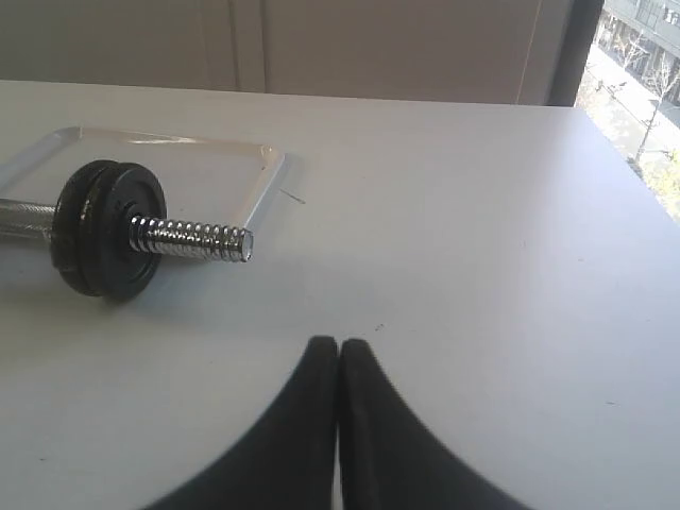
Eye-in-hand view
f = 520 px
line length the surface at x=516, y=148 to the surface at x=125, y=128: 48cm.
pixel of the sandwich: No sandwich in this image.
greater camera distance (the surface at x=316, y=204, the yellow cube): Not in frame.
the surface at x=64, y=24 camera depth: 82cm.
pixel of the paired plates: x=105, y=243
